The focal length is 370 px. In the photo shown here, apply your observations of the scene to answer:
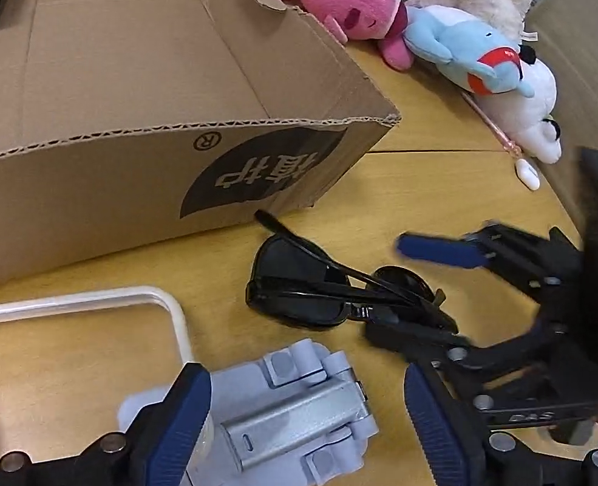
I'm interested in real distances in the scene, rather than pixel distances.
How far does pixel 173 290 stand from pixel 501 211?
1.155 ft

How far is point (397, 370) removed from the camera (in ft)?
0.655

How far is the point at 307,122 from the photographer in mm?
134

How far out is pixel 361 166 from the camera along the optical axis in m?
0.280

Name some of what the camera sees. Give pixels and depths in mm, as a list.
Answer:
- grey folding phone stand (283, 425): 138 mm
- open cardboard box (65, 188): 101 mm
- sunglasses (308, 297): 172 mm

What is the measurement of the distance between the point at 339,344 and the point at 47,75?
254 millimetres

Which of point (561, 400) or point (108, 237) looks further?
point (108, 237)

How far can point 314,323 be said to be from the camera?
17.8 centimetres

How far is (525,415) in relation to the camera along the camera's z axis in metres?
0.113

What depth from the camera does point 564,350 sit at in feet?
0.420

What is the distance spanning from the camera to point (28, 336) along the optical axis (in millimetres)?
125

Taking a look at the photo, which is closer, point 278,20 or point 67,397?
point 67,397

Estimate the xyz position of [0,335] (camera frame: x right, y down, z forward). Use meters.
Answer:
(-0.129, 0.037, 0.118)

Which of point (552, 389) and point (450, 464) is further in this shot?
point (552, 389)

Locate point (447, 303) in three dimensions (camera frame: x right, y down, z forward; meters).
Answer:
(0.106, 0.042, 0.249)

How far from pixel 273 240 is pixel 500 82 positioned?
387mm

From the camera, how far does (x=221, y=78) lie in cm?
25.9

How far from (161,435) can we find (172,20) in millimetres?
327
